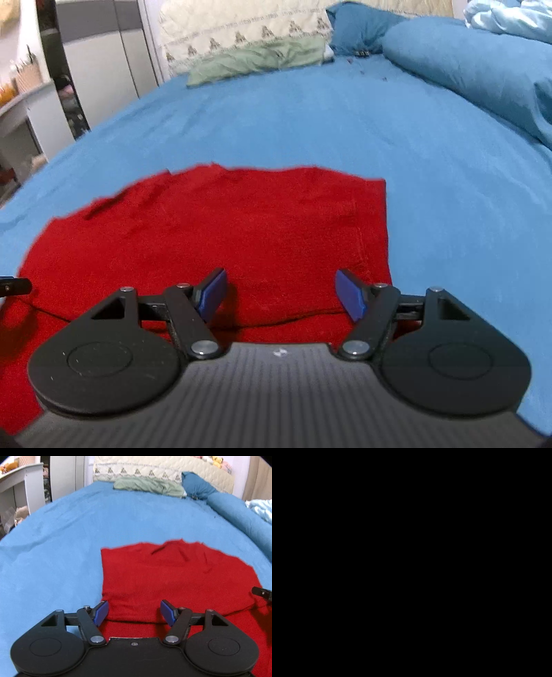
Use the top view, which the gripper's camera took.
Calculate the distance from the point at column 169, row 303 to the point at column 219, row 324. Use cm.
approx 6.0 cm
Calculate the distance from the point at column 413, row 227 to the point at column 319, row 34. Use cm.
approx 136.5 cm
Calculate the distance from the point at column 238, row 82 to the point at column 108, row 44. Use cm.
approx 95.4 cm
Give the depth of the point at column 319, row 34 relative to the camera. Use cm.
Somewhere near 111.0 cm.
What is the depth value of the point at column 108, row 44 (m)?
It's roughly 0.944 m from the lens.
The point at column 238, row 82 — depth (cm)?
Approximately 83.8 cm.
